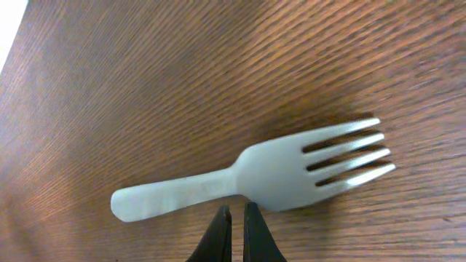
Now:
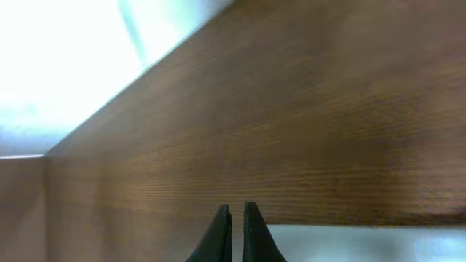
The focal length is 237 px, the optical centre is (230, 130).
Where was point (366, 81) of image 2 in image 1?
[151, 16]
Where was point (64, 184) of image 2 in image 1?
out of view
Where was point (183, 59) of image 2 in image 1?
[26, 46]
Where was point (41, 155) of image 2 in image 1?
out of view
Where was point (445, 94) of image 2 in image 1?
[196, 9]
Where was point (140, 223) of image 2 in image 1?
[54, 230]
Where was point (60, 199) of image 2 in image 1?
out of view
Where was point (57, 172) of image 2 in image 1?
out of view
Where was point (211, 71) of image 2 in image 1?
[52, 50]
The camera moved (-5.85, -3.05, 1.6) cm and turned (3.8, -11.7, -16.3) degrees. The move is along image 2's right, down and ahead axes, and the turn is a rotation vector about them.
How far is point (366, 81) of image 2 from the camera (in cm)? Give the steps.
Same point in image 1: (151, 16)
Lens distortion: small
Corrected for the turn = (151, 16) rotated by (-3.8, 11.7, 16.3) degrees = (233, 28)
Shift in x = 233 - 366 = -133 px
Pixels from centre = 233 - 230 = 3 px
Depth = (focal length * move right - pixels from centre * move ahead) / shift = (237 * (-5.85) - 3 * 1.6) / (-133) = (-1386.45 - 4.8) / (-133) = -1391.25 / (-133) = 10.5 cm
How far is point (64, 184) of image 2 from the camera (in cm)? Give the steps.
Same point in image 1: out of view, so can't triangulate
Estimated depth ≈ 56.6 cm
